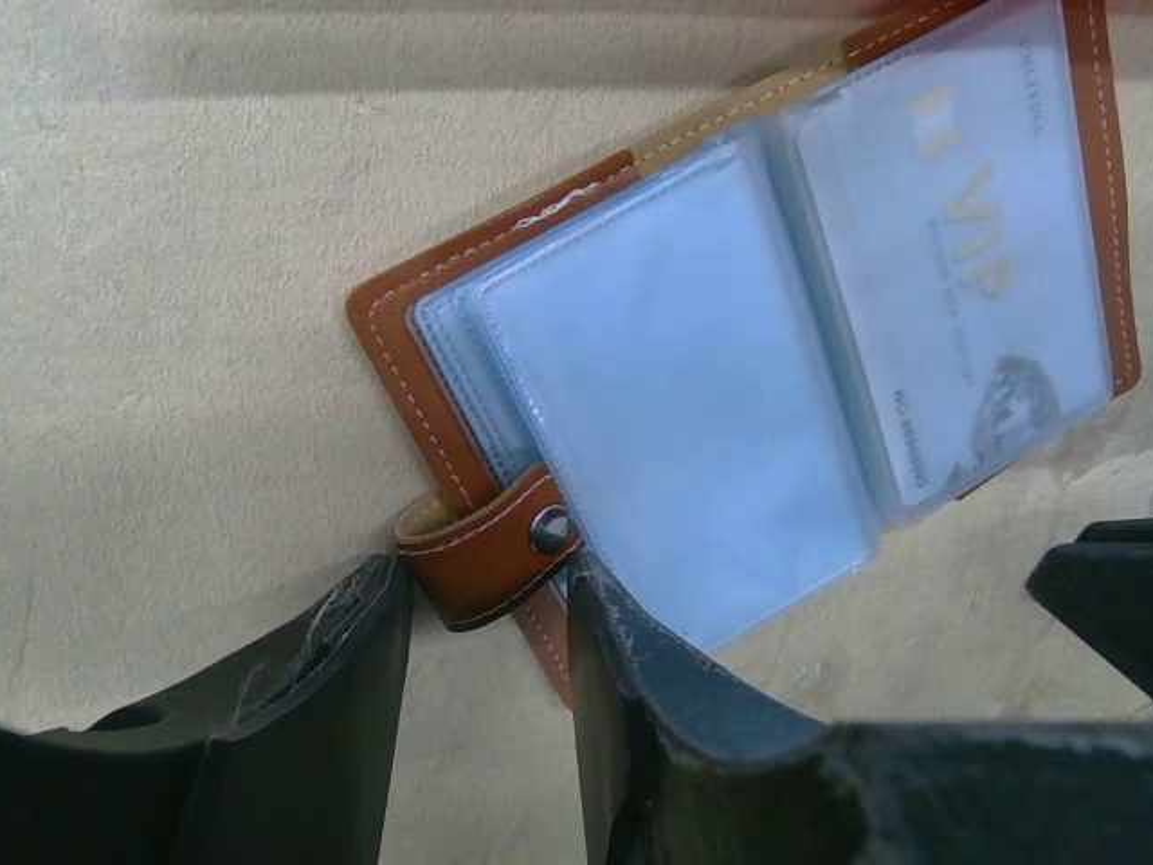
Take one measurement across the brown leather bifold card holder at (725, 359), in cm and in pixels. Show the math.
True size ≈ 17.0 cm
Opposite edges: (394, 540), (1121, 165)
Size in the image = √((1121 - 394)² + (540 - 165)²) = 818 px
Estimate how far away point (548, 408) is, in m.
0.14
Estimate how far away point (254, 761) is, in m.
0.06
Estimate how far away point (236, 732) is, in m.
0.06
